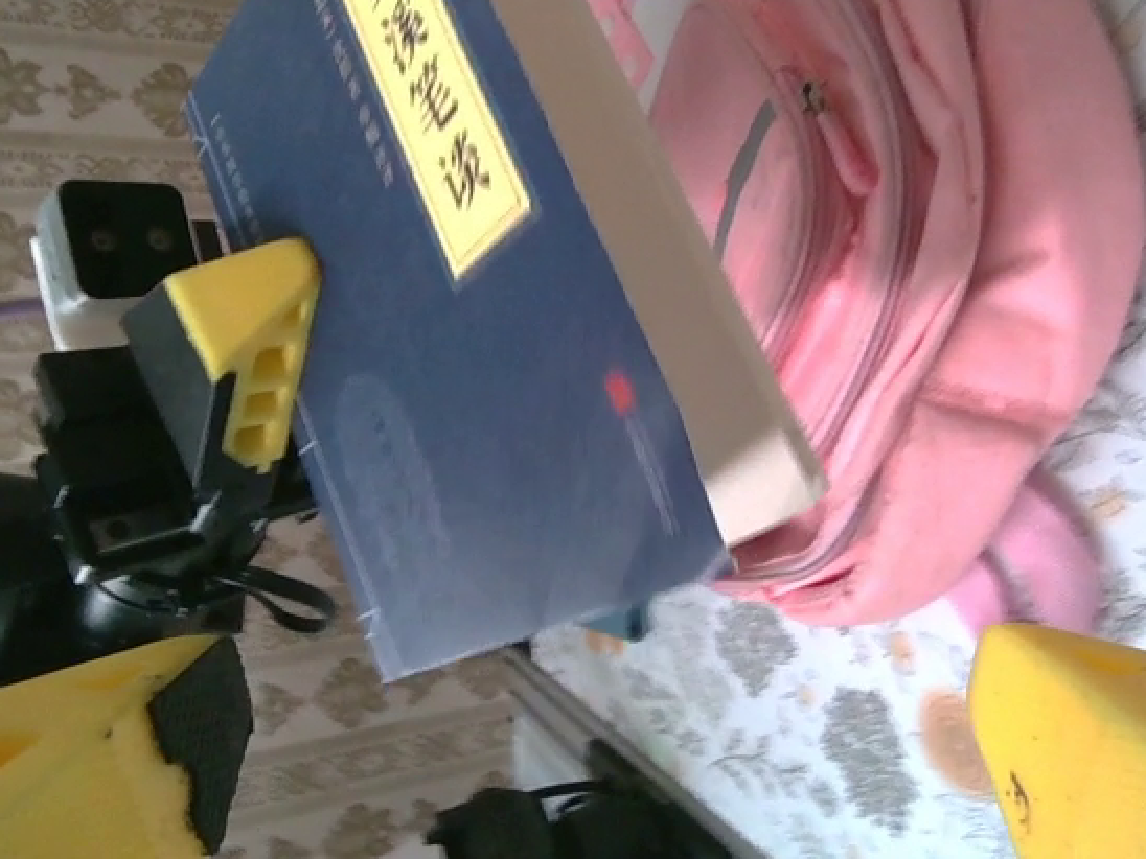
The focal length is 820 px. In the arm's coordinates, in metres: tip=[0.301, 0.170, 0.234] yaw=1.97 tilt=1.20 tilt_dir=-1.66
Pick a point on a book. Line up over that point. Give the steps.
Book: at (465, 316)
Going straight down, the gripper lands: right of the picture
Gap right in the picture ≈ -0.091 m
Gap up in the picture ≈ 0.047 m
Picture right, in the arm's axes = (cos(yaw), sin(yaw)) = (cos(1.97), sin(1.97)) = (-0.389, 0.921)
Picture up, in the arm's axes = (-sin(yaw), cos(yaw)) = (-0.921, -0.389)
Move = gap right · picture right + gap up · picture up = -0.091 · (-0.389, 0.921) + 0.047 · (-0.921, -0.389) = (-0.008, -0.102) m
Target = tip + move = (0.301, 0.170) + (-0.008, -0.102) = (0.293, 0.068) m
Length of the move = √((-0.008)² + (-0.102)²) = 0.102 m
Lined up to begin with (within 0.02 m)? 0.102 ≥ 0.02, so no
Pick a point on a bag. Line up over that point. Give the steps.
Bag: at (925, 233)
Going straight down, the gripper lands: right of the picture
Gap right in the picture ≈ -0.099 m
Gap up in the picture ≈ 0.074 m
Picture right, in the arm's axes = (cos(yaw), sin(yaw)) = (cos(1.97), sin(1.97)) = (-0.389, 0.921)
Picture up, in the arm's axes = (-sin(yaw), cos(yaw)) = (-0.921, -0.389)
Move = gap right · picture right + gap up · picture up = -0.099 · (-0.389, 0.921) + 0.074 · (-0.921, -0.389) = (-0.030, -0.120) m
Target = tip + move = (0.301, 0.170) + (-0.030, -0.120) = (0.271, 0.050) m
Length of the move = √((-0.030)² + (-0.120)²) = 0.124 m
Lined up to begin with (within 0.02 m)? 0.124 ≥ 0.02, so no
